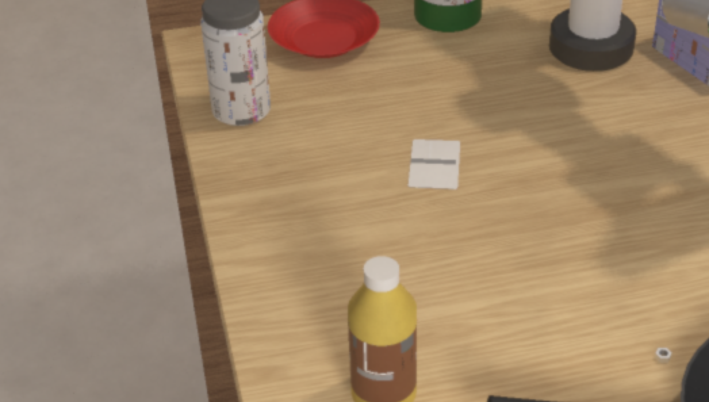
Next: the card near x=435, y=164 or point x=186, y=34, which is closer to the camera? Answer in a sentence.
Of the card near x=435, y=164 and point x=186, y=34, the lower depth value goes to the card near x=435, y=164.
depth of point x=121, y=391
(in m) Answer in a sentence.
Point x=121, y=391 lies at roughly 2.39 m from the camera.
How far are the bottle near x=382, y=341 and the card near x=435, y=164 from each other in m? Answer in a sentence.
The card near x=435, y=164 lies at a distance from the bottle near x=382, y=341 of about 0.38 m.
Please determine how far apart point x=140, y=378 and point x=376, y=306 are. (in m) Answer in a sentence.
The actual distance between point x=140, y=378 and point x=376, y=306 is close to 1.44 m.
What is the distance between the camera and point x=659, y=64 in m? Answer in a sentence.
The range from the camera to point x=659, y=64 is 1.55 m.
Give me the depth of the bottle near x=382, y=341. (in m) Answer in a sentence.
The depth of the bottle near x=382, y=341 is 1.07 m.
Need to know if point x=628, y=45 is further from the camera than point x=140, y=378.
No
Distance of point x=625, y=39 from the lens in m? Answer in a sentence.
Measured from the camera, point x=625, y=39 is 1.53 m away.
